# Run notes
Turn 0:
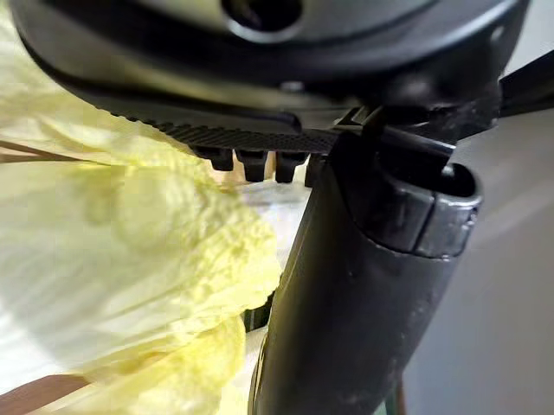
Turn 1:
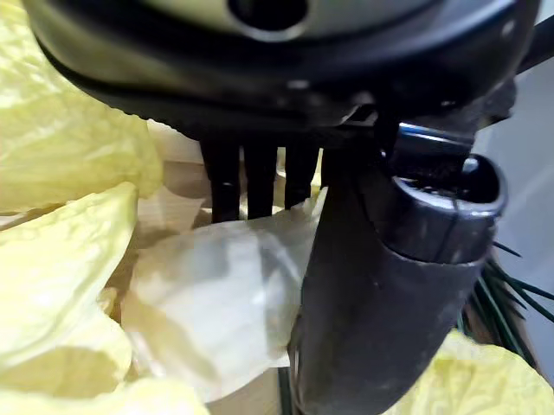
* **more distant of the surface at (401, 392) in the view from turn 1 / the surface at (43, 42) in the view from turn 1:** The surface at (401, 392) in the view from turn 1.
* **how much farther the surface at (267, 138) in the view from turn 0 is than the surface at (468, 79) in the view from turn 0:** 0.033 m.
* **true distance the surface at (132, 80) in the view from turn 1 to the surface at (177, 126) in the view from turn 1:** 0.016 m.
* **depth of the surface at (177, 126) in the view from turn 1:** 0.061 m.
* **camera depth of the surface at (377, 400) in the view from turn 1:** 0.066 m.
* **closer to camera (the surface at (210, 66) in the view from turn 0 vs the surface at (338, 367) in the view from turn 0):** The surface at (210, 66) in the view from turn 0.
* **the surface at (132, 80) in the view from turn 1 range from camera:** 0.045 m.
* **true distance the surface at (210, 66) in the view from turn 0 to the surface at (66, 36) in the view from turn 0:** 0.023 m.
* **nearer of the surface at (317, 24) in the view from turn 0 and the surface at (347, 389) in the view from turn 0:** The surface at (317, 24) in the view from turn 0.
